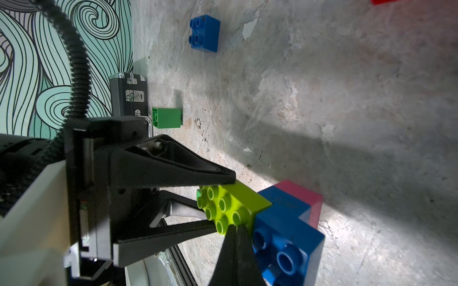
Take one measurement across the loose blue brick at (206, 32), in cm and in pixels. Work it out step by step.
Real size ≈ 3.6 cm
Edge pixels: (191, 31), (219, 34)
Size in the image = sqrt((219 - 191)^2 + (34 - 31)^2) = 28 px
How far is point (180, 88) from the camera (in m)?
0.284
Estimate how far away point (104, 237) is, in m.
0.100
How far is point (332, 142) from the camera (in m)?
0.112
